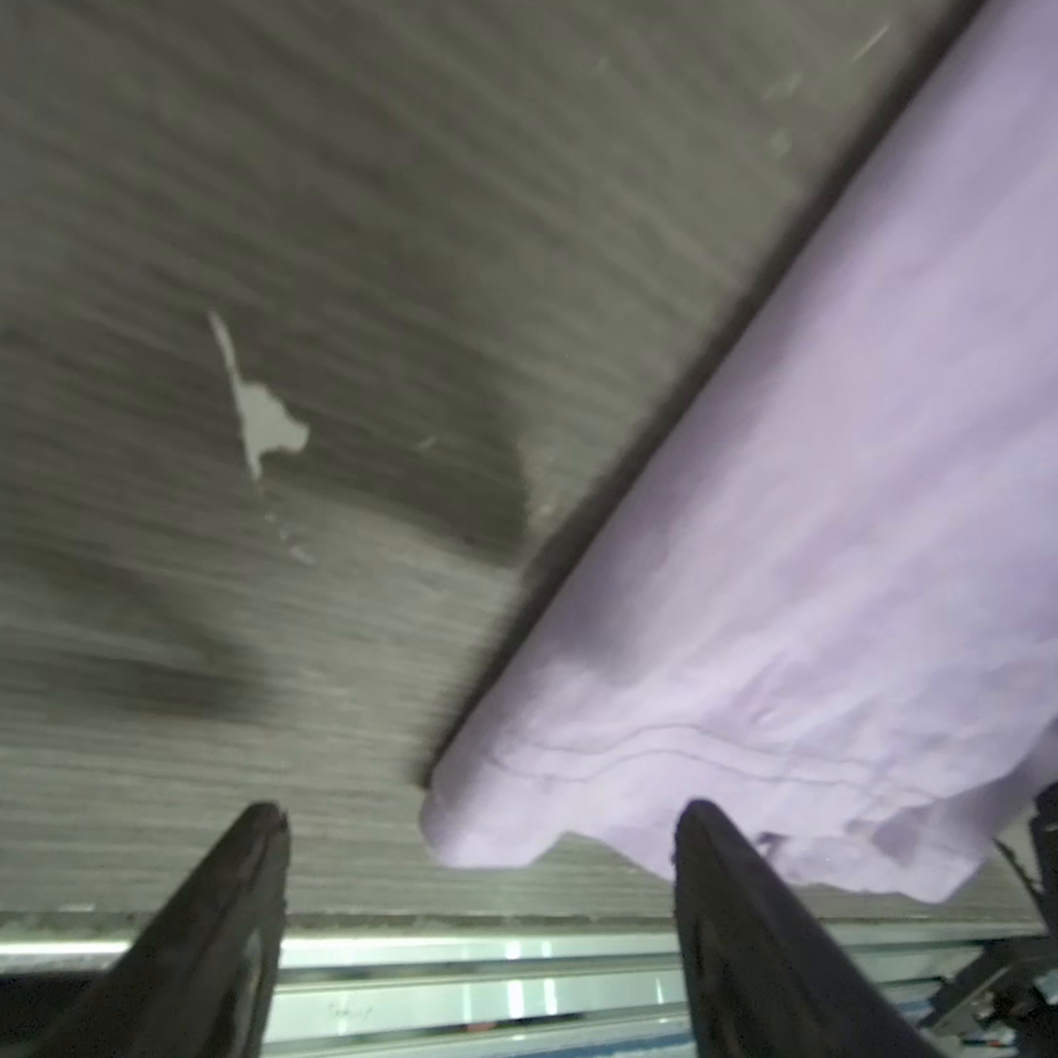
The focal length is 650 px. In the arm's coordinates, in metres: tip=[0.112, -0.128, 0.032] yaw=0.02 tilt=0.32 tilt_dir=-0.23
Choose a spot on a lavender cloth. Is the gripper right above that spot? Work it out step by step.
Lavender cloth: at (1028, 434)
Going straight down, the gripper lands at: (419, 696)
Offset right in the picture ~ 0.115 m
Offset up in the picture ~ 0.036 m
Picture right, in the arm's axes = (cos(yaw), sin(yaw)) = (cos(0.02), sin(0.02)) = (1.000, 0.020)
Picture up, in the arm's axes = (-sin(yaw), cos(yaw)) = (-0.020, 1.000)
Move = offset right * picture right + offset up * picture up = 0.115 * (1.000, 0.020) + 0.036 * (-0.020, 1.000) = (0.114, 0.038) m
New position = tip + move = (0.112, -0.128) + (0.114, 0.038) = (0.226, -0.090) m
Length of the move = sqrt(0.114**2 + 0.038**2) = 0.120 m
Lined up (within 0.02 m)? 0.120 >= 0.02, so no
